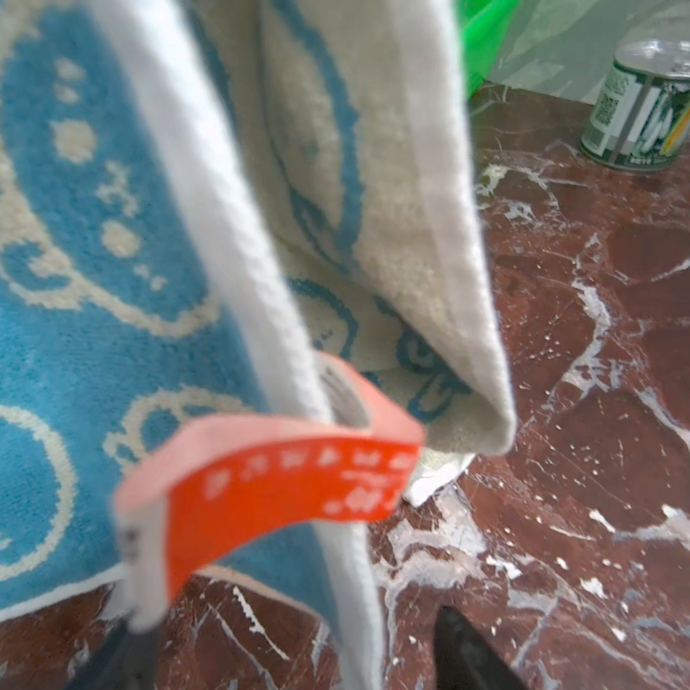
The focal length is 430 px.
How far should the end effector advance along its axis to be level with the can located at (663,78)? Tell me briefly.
Around 30.1 cm to go.
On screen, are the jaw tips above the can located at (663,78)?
No.
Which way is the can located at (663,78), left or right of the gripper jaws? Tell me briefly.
Easy: right.
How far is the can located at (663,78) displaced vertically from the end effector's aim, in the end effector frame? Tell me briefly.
Just 13.1 cm up.
